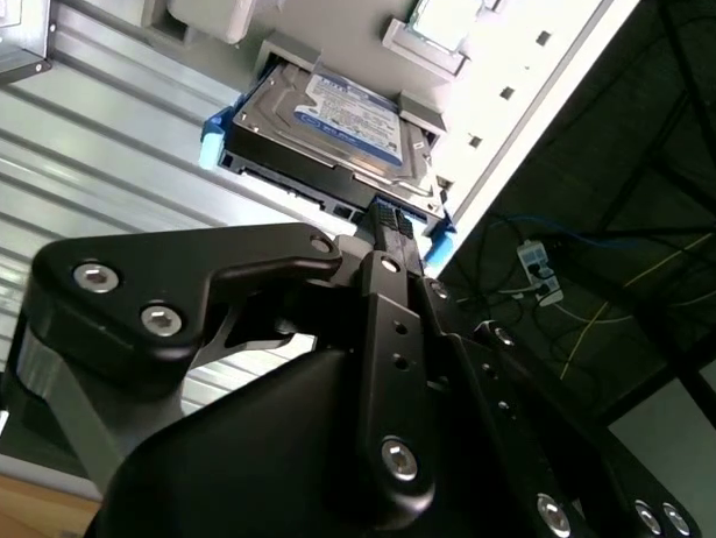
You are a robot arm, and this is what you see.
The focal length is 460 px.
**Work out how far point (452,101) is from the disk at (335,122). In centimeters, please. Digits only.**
12.5

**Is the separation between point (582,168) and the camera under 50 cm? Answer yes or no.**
no

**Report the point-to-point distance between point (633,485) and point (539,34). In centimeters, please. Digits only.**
30.1

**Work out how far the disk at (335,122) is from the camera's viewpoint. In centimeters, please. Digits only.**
23.2

